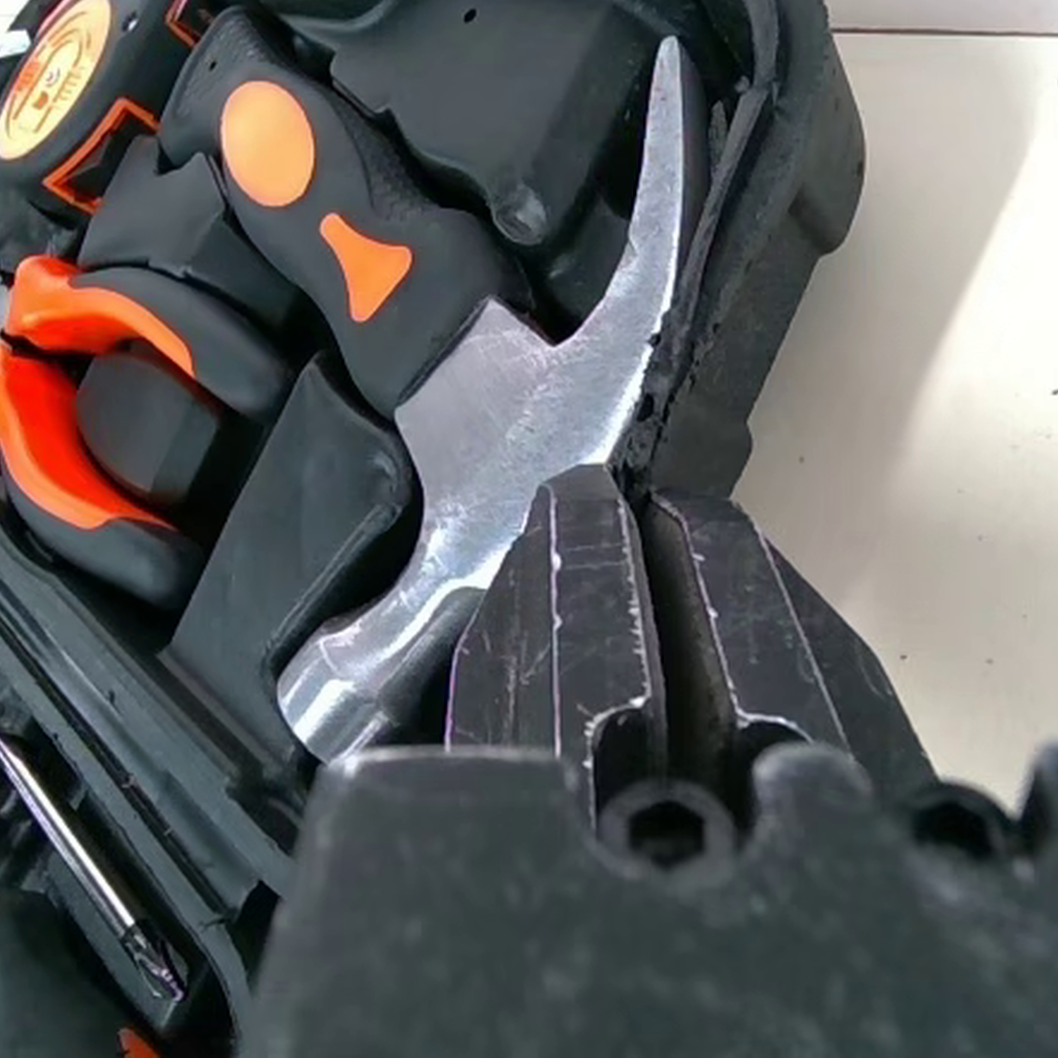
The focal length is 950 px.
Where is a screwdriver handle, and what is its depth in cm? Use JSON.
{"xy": [400, 269], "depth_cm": 14.6}
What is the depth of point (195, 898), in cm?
13.1
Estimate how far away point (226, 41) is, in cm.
19.3
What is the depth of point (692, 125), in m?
0.114
